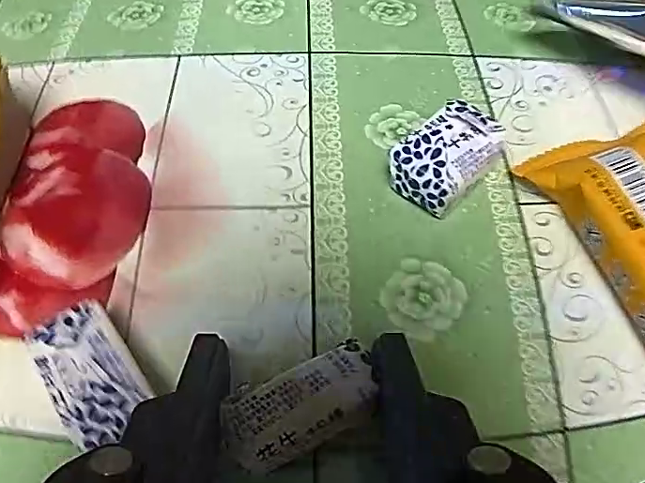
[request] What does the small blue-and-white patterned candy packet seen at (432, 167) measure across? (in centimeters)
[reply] 2.1
